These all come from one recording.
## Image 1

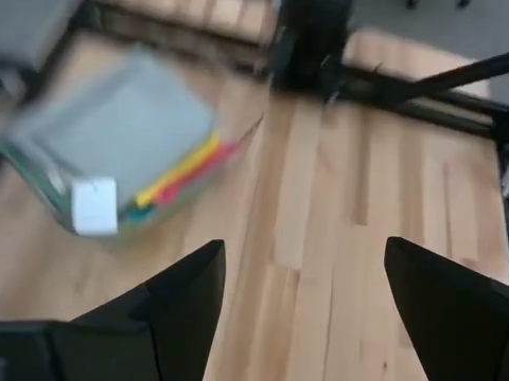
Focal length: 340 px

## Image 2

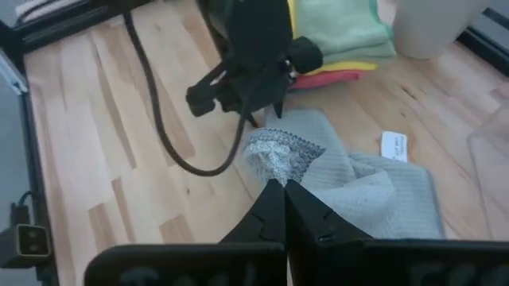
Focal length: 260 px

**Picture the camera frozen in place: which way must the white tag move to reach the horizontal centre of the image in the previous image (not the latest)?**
Right

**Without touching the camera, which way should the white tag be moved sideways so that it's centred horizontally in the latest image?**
Left

